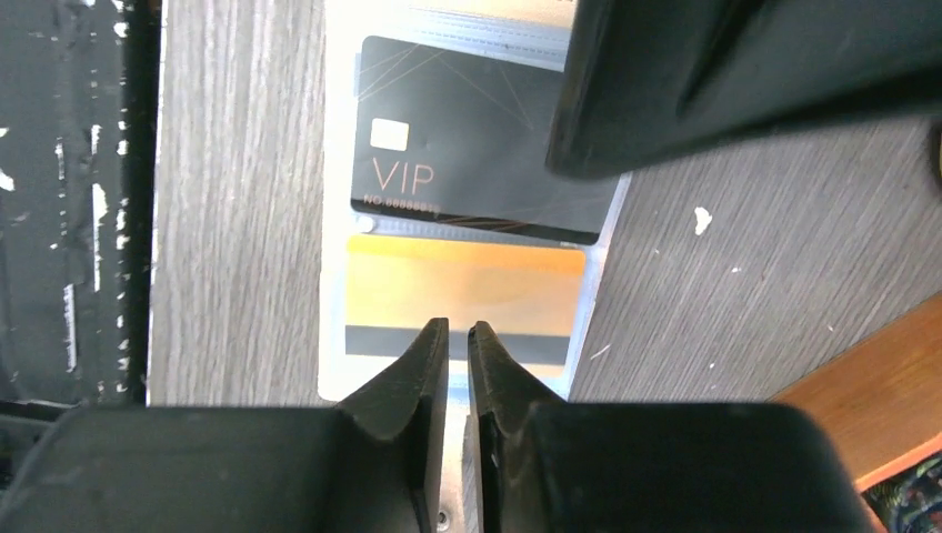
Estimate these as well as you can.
**To reach the patterned cloth at (904, 500), which way would the black card need to slide across the image, right or left?**
right

**Up or down in the image: which way must the black card move to reach the patterned cloth at (904, 500)?**
down

